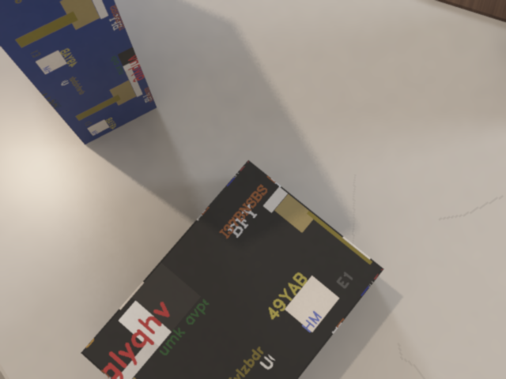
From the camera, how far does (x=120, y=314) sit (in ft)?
0.715

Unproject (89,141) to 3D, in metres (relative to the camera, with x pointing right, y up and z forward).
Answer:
(-0.067, 0.020, 0.257)

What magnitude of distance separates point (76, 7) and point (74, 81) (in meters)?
0.040

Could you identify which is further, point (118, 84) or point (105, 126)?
point (105, 126)

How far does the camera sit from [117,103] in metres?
0.239

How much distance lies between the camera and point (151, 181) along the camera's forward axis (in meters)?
0.255

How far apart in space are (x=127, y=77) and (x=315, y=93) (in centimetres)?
8.2

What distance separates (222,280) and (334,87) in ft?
0.323

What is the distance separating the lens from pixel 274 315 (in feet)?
0.716

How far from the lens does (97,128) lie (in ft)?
0.819

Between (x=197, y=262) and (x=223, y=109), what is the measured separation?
72 millimetres

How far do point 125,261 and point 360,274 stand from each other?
9.2 centimetres

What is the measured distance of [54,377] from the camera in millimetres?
238

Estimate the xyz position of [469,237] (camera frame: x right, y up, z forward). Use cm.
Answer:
(8.7, -1.9, 25.1)

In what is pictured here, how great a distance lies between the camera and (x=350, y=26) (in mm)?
272

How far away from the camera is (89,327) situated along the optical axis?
24.2 centimetres

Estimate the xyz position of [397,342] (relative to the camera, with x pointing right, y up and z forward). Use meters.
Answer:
(0.056, -0.059, 0.242)

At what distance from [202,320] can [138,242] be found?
0.161 ft

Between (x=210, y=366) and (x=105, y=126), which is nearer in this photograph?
(x=210, y=366)

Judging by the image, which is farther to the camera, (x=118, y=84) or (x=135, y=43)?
(x=135, y=43)

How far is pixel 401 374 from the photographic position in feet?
0.784
